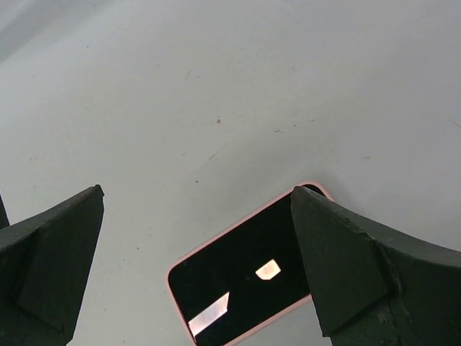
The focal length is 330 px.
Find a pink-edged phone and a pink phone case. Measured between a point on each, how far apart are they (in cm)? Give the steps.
Pink-edged phone: at (242, 279), depth ≈ 25.3 cm
Pink phone case: at (251, 332), depth ≈ 23.8 cm
Gap across the image ≈ 3.5 cm
Depth gap = 25.3 - 23.8 = 1.5 cm
Distance = sqrt(gap across the image^2 + depth gap^2) = sqrt(3.5^2 + 1.5^2) = 3.8 cm
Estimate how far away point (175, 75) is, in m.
0.35
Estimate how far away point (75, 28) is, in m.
0.43
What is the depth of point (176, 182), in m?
0.31
